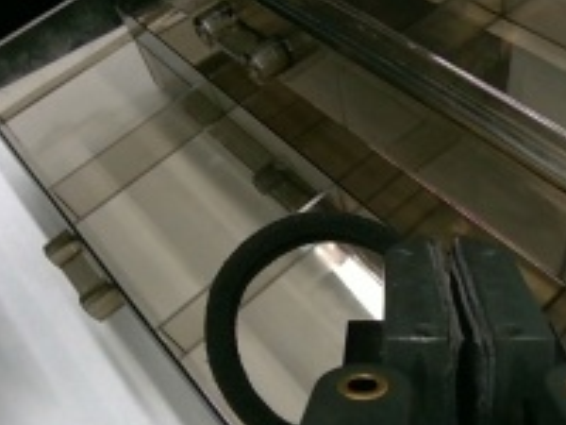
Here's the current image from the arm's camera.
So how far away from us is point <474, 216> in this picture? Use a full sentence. The camera sees point <474, 216> at a depth of 139 mm.
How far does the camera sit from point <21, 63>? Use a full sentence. The distance from the camera to point <21, 63> is 268 mm.
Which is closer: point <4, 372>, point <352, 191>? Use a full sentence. Between point <4, 372> and point <352, 191>, the one more in the foreground is point <352, 191>.
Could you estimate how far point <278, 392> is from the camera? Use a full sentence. The distance between the lens and point <278, 392> is 206 mm.
